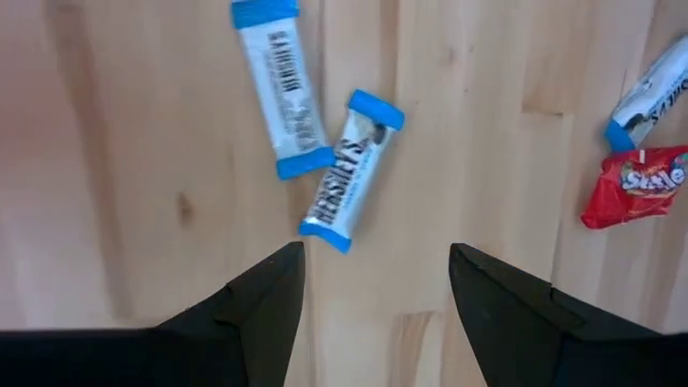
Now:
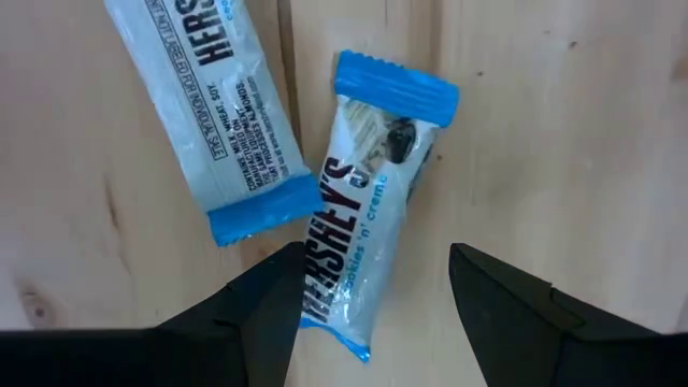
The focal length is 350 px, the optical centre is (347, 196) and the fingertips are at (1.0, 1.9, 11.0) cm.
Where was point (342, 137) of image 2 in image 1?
[351, 129]
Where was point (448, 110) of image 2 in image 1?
[400, 123]
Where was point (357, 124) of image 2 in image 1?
[359, 124]
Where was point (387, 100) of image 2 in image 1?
[373, 114]
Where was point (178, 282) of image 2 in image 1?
[255, 199]
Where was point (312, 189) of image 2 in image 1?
[331, 154]
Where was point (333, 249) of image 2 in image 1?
[340, 184]
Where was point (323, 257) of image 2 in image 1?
[333, 189]
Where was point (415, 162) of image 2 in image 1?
[385, 145]
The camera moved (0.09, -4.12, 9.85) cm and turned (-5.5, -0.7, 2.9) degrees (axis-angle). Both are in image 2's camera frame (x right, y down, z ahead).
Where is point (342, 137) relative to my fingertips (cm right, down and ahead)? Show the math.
Same point in image 1: (351, 129)
Lens distortion: small
With the camera's turn undone = (351, 129) rotated by (5.5, 0.7, -2.9) degrees = (351, 93)
Disparity in y = 93 − 137 = -44 px
Pixels from centre = 93 − 196 = -103 px
Depth = (focal length × move down − pixels from centre × move ahead) ÷ disparity = (350 × (-4.12) − (-103) × 9.85) ÷ (-44) = (-1442 − (-1014.55)) ÷ (-44) = -427.45 ÷ (-44) = 9.7 cm
Right of the camera = (x − centre x) × depth ÷ focal length = (342 − 347) × 9.7 ÷ 350 = -0.1 cm
Down from the camera = (y − centre y) × depth ÷ focal length = (137 − 196) × 9.7 ÷ 350 = -1.6 cm
From the fingertips = (right, down, depth) − fingertips = (-0.1, -1.6, 9.7) − (1.0, 1.9, 11.0) = (-1.1, -3.5, -1.3) cm
Would closing now pinch that exact spot? no
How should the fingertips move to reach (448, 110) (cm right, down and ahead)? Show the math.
Same point in image 1: (400, 123)
Lens distortion: small
With the camera's turn undone = (400, 123) rotated by (5.5, 0.7, -2.9) degrees = (401, 84)
Disparity in x = 401 − 448 = -47 px
Pixels from centre = 401 − 347 = 54 px
Depth = (focal length × move right − pixels from centre × move ahead) ÷ disparity = (350 × 0.09 − 54 × 9.85) ÷ (-47) = (31.5 − 531.9) ÷ (-47) = -500.4 ÷ (-47) = 10.6 cm
Right of the camera = (x − centre x) × depth ÷ focal length = (448 − 347) × 10.6 ÷ 350 = 3.1 cm
Down from the camera = (y − centre y) × depth ÷ focal length = (110 − 196) × 10.6 ÷ 350 = -2.6 cm
From the fingertips = (right, down, depth) − fingertips = (3.1, -2.6, 10.6) − (1.0, 1.9, 11.0) = (2.1, -4.5, -0.4) cm
Would closing now pinch that exact spot? no
